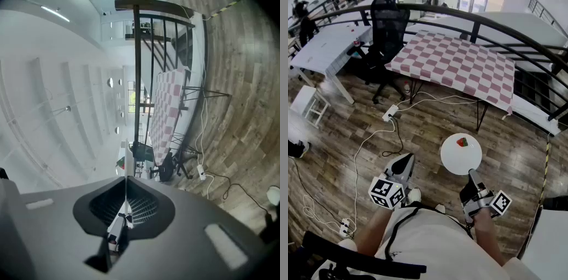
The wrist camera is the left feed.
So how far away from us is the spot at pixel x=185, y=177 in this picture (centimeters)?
around 161.7cm
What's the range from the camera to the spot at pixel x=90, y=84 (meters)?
around 3.839m
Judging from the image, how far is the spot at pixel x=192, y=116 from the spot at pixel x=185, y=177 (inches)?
around 49.1in
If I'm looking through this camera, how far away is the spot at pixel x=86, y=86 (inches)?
around 138.8in
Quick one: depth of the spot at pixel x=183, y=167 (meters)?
around 1.560m
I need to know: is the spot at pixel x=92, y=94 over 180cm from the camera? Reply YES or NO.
YES
